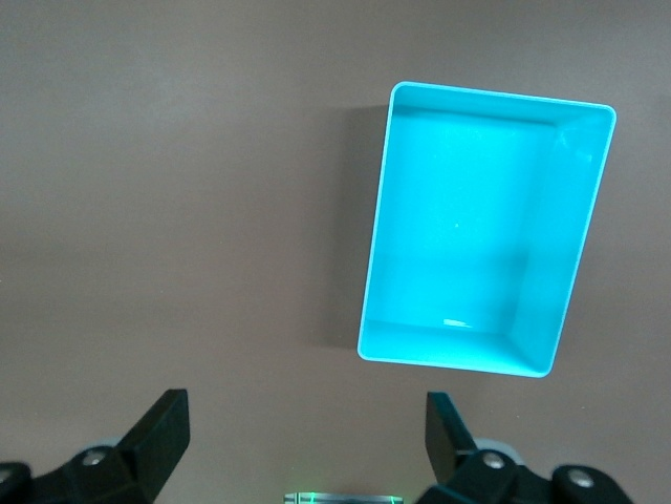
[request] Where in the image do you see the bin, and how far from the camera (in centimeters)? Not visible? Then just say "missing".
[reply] column 477, row 242, 55.9 centimetres
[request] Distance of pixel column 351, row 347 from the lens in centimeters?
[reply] Roughly 59.7 centimetres from the viewpoint.
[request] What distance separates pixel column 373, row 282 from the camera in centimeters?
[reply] 57.7 centimetres.
